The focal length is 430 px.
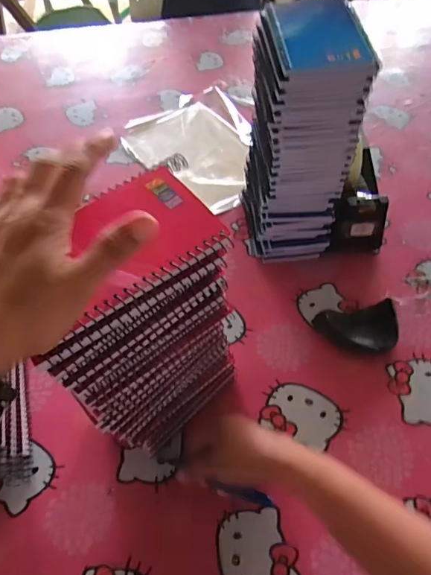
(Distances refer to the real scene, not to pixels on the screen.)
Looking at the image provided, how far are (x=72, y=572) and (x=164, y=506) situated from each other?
0.100 metres

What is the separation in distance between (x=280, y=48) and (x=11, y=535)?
538mm

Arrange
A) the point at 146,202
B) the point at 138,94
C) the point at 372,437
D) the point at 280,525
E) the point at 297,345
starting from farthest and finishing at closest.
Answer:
1. the point at 138,94
2. the point at 297,345
3. the point at 372,437
4. the point at 280,525
5. the point at 146,202

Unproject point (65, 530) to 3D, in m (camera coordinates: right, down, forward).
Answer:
(-0.148, 0.240, 0.432)

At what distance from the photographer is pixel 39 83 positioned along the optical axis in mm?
892

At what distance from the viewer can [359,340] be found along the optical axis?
0.518m

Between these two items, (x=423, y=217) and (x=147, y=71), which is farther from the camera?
(x=147, y=71)

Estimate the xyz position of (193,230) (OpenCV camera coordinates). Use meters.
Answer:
(-0.014, -0.036, 0.275)

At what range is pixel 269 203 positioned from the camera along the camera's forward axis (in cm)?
52.3

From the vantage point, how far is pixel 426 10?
1052 mm

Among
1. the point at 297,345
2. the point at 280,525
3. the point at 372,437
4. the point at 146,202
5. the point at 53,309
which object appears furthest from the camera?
the point at 297,345

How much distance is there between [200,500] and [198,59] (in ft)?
2.834

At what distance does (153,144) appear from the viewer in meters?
0.768

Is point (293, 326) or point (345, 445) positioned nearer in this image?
point (345, 445)

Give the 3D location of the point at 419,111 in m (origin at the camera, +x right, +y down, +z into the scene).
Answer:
(0.388, -0.335, 0.813)

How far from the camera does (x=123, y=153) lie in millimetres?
755

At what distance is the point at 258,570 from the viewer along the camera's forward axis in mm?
411

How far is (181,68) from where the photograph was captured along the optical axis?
0.916 meters

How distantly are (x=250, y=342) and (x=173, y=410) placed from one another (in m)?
0.155

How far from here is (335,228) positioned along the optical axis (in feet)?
1.873

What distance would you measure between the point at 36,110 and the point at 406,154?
696 millimetres

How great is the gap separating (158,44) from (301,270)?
69.5 centimetres

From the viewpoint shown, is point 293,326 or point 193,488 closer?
point 193,488
